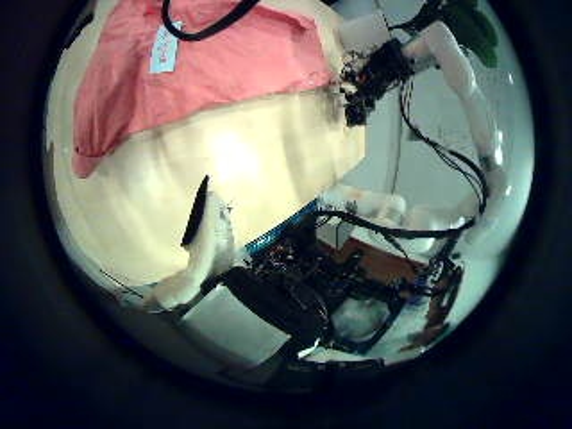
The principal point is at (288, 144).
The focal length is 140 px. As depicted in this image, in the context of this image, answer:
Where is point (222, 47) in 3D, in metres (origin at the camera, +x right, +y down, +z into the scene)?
(-0.114, -0.170, 0.188)

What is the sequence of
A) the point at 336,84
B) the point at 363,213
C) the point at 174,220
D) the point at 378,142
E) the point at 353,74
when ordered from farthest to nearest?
the point at 378,142 > the point at 336,84 > the point at 363,213 > the point at 353,74 > the point at 174,220

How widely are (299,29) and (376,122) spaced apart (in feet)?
3.353

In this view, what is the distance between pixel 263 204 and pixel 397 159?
46.49 inches

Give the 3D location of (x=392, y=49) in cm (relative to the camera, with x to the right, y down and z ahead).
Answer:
(21.0, -19.3, 18.8)

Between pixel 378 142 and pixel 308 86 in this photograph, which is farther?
pixel 378 142

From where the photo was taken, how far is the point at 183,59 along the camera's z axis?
14.7 centimetres

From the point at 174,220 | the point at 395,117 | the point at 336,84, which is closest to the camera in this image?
the point at 174,220

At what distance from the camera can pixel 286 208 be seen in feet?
1.162

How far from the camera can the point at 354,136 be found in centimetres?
59.2

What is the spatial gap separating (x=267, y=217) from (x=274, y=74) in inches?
13.16

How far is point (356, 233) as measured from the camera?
1.358 m

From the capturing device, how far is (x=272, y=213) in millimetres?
324

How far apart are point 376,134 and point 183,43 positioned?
128.9 centimetres

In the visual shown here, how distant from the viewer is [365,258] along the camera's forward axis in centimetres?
102.6

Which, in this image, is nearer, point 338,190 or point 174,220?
point 174,220

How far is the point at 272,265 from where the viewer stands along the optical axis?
1.492 feet

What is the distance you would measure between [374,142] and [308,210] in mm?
933

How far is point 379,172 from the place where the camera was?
1.093m

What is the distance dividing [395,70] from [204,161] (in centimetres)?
41.0

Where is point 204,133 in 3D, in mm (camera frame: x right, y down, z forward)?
(-144, -20, 211)

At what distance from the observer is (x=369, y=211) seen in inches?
14.97

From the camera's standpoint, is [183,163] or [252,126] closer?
[183,163]
